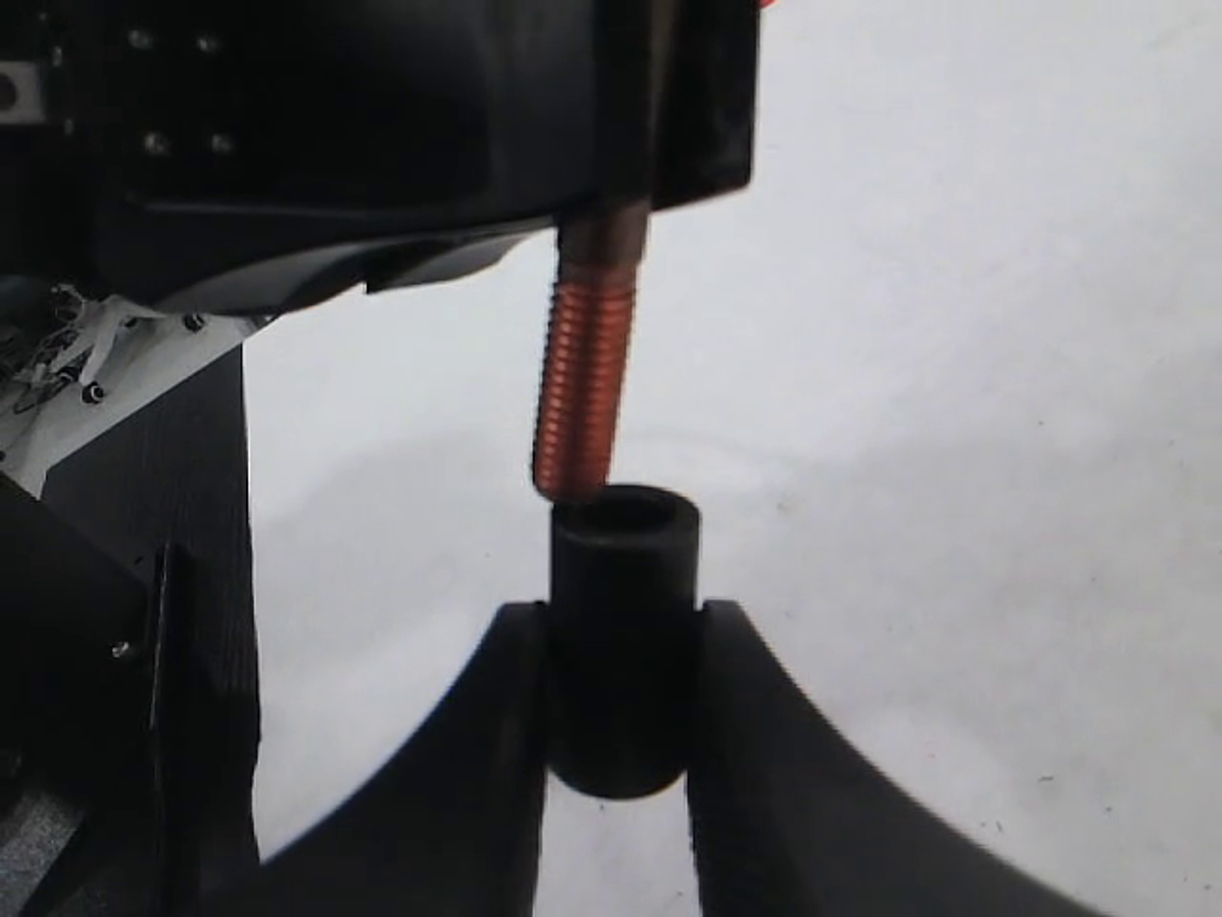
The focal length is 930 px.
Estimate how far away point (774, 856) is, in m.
0.067
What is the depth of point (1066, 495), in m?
0.262
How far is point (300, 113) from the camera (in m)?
0.095
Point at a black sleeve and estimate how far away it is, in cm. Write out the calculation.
Position in the image: (623, 631)
Edges: (619, 799), (625, 486)
Size in pixels = √((625 − 619)² + (799 − 486)²) = 313 px
Physical size ≈ 3.6 cm
Distance from the camera = focal length × physical size ÷ size in pixels = 930 × 3.6 ÷ 313 = 10.7 cm
